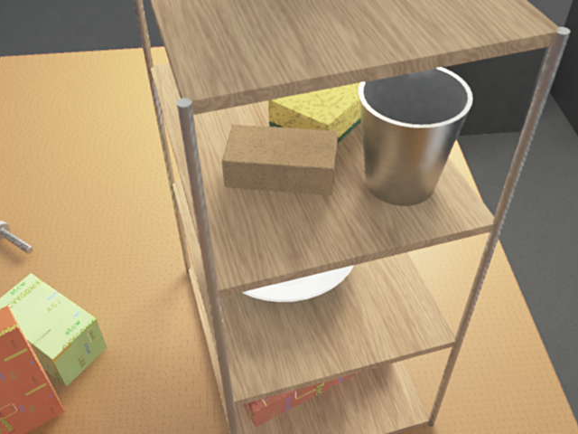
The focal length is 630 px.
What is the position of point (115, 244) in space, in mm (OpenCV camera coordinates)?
(-270, 43, 976)

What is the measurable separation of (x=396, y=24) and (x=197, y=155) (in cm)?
15.2

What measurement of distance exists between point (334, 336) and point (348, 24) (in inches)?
13.50

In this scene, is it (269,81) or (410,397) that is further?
(410,397)

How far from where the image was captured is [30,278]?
0.84 m

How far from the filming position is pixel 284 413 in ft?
2.53

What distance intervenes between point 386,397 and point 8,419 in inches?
17.73

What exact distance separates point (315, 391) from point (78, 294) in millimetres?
376

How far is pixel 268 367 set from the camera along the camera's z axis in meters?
0.62

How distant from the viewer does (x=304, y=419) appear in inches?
30.14

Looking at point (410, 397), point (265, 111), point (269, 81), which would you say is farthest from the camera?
point (410, 397)

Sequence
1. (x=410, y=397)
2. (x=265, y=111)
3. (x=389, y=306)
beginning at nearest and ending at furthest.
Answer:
(x=265, y=111), (x=389, y=306), (x=410, y=397)

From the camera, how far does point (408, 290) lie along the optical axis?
0.69 meters

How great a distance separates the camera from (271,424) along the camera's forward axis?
0.76 meters

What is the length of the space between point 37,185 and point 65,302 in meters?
0.33

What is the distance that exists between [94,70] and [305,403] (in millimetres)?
866

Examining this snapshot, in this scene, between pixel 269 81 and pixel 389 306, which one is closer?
pixel 269 81

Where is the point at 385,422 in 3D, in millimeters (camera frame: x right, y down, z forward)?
(115, 246, 763)

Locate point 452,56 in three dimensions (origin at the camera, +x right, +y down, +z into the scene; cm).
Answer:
(9.7, -9.6, 38.3)

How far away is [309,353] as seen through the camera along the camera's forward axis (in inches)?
24.91

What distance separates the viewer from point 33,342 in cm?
77.5

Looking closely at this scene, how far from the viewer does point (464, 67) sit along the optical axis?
7.142 feet
